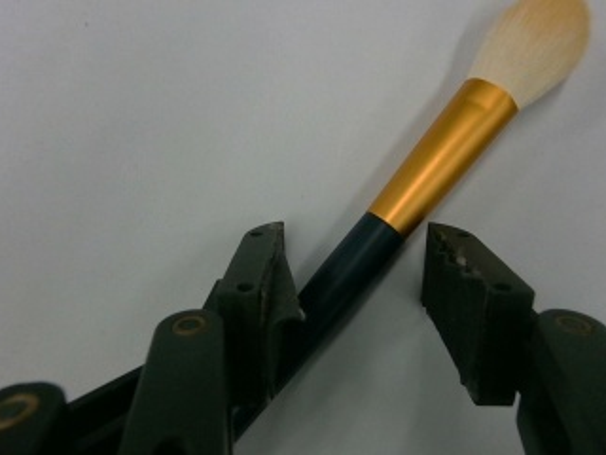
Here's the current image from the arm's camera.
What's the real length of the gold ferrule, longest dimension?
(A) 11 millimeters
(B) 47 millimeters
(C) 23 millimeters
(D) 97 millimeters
B
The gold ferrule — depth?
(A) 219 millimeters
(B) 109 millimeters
B
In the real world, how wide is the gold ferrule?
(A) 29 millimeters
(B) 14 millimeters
B
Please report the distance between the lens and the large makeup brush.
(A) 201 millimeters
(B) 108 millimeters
B
